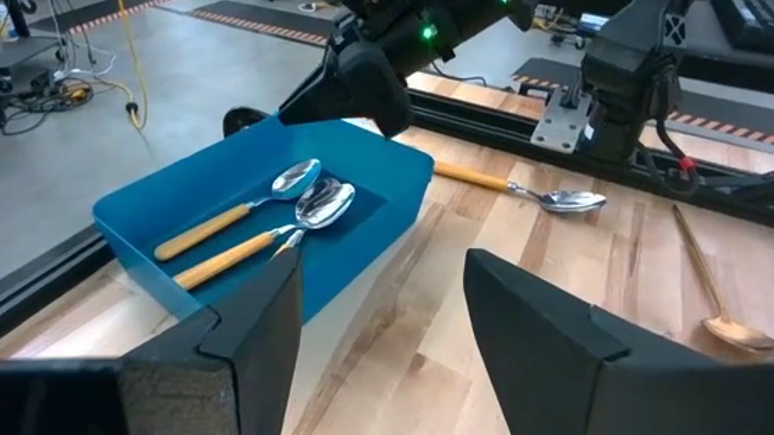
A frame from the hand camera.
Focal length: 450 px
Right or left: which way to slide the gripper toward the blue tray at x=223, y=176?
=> left
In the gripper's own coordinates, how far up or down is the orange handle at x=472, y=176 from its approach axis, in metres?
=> 0.106 m down
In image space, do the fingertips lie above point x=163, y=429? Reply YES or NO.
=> YES
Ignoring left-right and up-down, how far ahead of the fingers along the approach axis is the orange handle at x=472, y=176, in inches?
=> 15.2 in
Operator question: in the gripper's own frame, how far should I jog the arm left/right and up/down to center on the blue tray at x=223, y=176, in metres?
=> 0.135 m to the left, 0.091 m down
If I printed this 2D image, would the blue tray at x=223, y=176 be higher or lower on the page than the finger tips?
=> higher
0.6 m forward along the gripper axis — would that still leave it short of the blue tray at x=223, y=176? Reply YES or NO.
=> NO
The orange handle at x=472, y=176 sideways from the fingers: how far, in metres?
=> 0.132 m to the right
